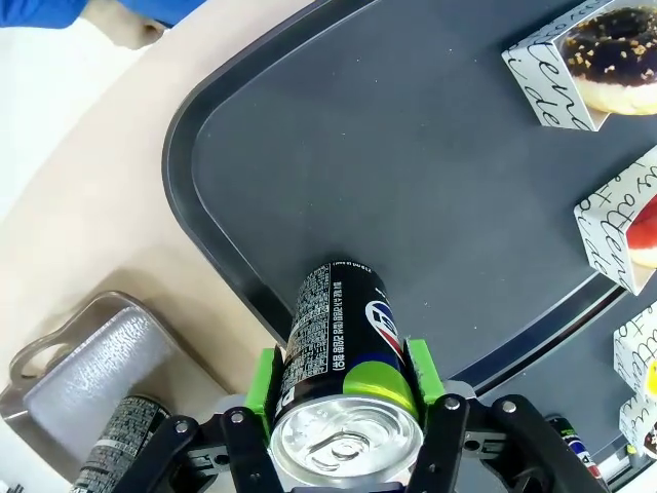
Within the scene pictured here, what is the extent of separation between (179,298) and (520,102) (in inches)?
9.81

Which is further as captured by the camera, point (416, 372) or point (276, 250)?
point (276, 250)

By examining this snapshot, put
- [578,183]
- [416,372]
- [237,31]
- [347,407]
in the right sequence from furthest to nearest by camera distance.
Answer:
[578,183] → [237,31] → [416,372] → [347,407]

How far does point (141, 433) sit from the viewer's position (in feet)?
0.711

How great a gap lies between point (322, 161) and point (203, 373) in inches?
6.67

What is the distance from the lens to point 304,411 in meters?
0.114

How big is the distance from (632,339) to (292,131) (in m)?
0.317

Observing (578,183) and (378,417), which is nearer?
(378,417)

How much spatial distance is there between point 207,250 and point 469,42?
7.75 inches

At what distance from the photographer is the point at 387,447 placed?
11.7 centimetres

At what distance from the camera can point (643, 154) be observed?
0.651 feet

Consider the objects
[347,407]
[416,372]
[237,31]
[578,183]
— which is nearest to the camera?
[347,407]

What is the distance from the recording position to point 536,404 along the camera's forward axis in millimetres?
277

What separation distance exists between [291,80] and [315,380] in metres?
0.152

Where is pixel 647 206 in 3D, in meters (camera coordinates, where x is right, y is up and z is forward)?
(0.192, 0.027, 0.163)

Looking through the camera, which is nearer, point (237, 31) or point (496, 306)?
point (237, 31)

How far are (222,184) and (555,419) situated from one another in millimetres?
351

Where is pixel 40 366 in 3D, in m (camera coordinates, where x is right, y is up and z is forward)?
(-0.259, -0.103, 0.252)

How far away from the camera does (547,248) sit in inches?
8.80

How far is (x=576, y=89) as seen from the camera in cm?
13.6

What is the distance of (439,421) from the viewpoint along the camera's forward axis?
10.2 cm

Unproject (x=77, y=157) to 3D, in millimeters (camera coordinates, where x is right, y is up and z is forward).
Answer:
(-162, 61, 197)

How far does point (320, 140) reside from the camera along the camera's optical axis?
7.82 inches
